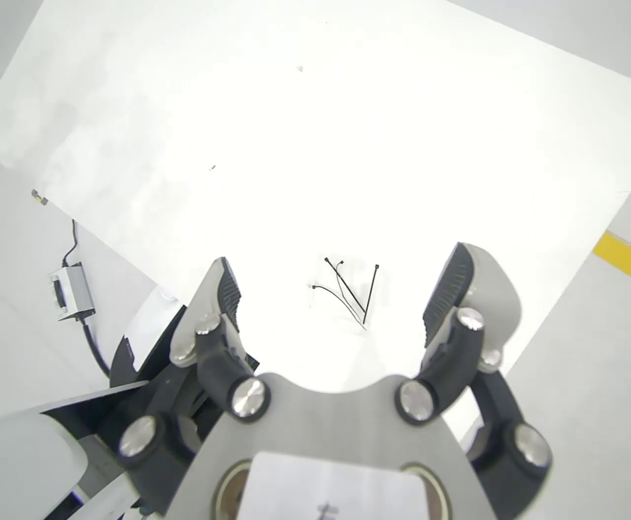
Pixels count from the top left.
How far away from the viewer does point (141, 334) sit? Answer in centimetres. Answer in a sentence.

The estimated depth of point (141, 334) from the camera is 71.9 cm.

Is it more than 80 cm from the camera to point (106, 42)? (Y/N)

N

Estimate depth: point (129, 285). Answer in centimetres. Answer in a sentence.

Point (129, 285) sits 108.8 cm from the camera.

